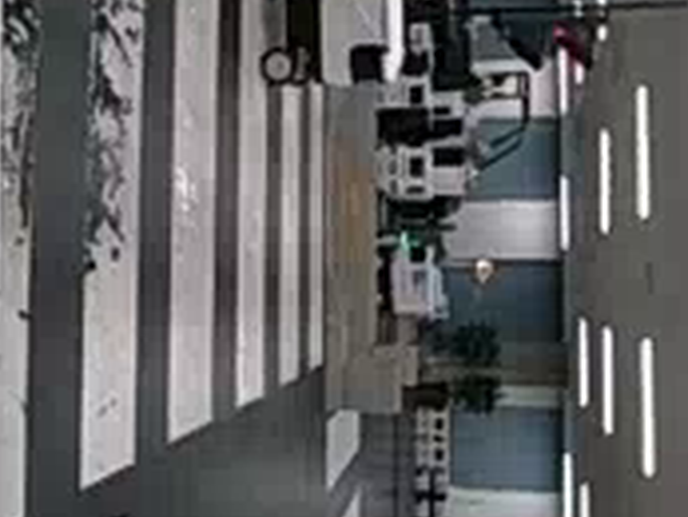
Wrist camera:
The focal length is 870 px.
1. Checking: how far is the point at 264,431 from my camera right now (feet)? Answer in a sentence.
It's roughly 15.3 ft from the lens.
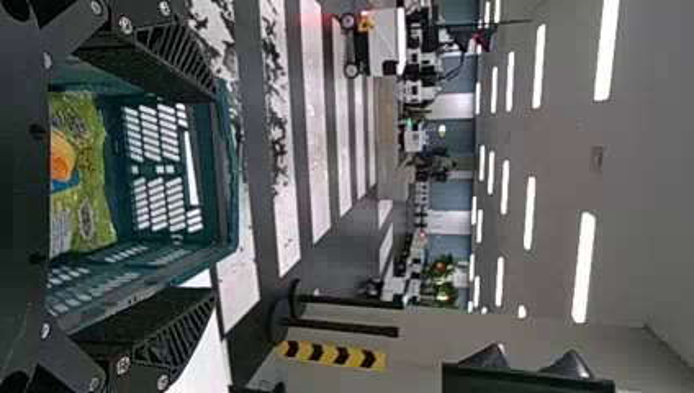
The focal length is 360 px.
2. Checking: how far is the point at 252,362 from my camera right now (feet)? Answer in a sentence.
It's roughly 7.4 ft from the lens.
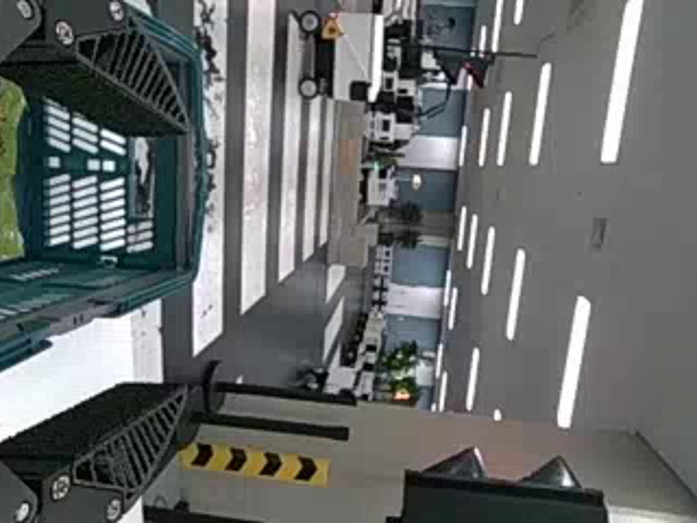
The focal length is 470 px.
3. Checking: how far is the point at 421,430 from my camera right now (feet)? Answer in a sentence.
It's roughly 9.6 ft from the lens.
